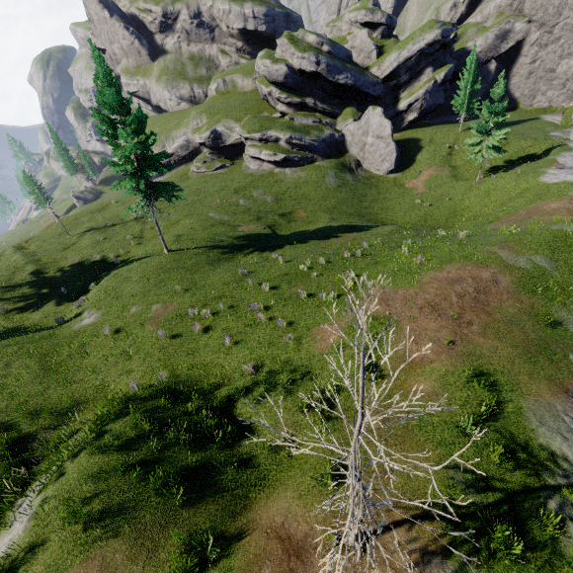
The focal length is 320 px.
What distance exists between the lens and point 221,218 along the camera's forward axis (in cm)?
3590

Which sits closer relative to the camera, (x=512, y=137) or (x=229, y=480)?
(x=229, y=480)

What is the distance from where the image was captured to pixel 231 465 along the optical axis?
11697mm

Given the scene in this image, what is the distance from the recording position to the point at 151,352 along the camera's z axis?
17774 millimetres

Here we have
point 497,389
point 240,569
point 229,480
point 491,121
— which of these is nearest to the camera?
point 240,569

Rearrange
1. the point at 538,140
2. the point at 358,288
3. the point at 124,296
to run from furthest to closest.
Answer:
1. the point at 538,140
2. the point at 124,296
3. the point at 358,288

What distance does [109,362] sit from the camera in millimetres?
17653

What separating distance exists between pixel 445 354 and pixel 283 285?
11.2m

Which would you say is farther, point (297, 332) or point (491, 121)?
point (491, 121)

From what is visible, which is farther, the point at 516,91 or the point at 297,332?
the point at 516,91

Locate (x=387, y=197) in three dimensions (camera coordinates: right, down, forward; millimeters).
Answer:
(13466, -11920, 42070)

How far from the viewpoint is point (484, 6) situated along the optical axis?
170 feet

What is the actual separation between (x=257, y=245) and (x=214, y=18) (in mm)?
56250

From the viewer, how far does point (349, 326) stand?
16.2 m

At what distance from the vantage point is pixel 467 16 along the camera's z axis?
184 feet

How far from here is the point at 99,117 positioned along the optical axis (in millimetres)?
22038

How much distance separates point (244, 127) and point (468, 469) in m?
47.2

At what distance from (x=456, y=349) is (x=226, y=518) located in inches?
433

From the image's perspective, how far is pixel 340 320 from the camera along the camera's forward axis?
16.8m

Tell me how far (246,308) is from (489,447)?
13534 millimetres

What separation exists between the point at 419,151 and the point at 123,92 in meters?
70.3

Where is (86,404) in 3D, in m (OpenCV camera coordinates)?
(-10.13, 5.97, 15.98)

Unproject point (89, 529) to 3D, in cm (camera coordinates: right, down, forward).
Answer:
(-557, 685, 895)
